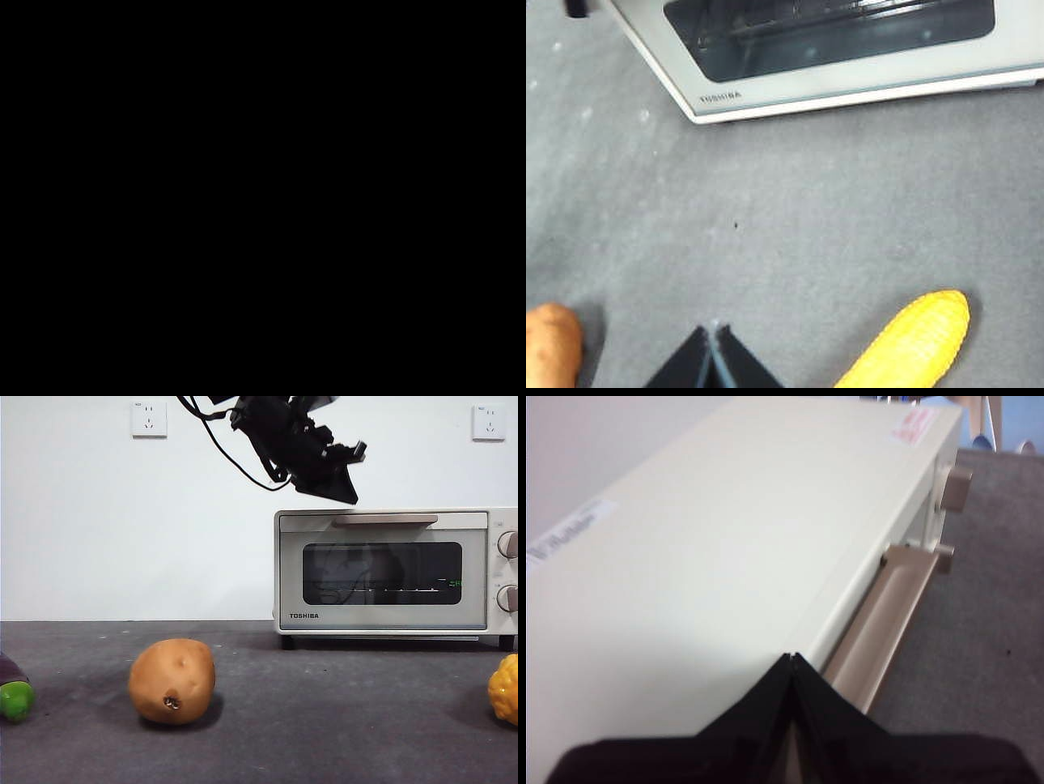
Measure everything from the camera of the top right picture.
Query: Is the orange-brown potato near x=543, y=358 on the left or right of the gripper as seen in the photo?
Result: left
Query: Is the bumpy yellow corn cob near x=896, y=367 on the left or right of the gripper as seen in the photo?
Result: right
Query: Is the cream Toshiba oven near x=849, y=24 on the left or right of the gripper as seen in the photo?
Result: right
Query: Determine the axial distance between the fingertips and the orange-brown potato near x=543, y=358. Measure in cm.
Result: ~24.2 cm
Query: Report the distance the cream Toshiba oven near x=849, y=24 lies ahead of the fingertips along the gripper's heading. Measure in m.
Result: ~0.290 m
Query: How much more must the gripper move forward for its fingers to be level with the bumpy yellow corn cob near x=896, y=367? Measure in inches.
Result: ~5.6 in
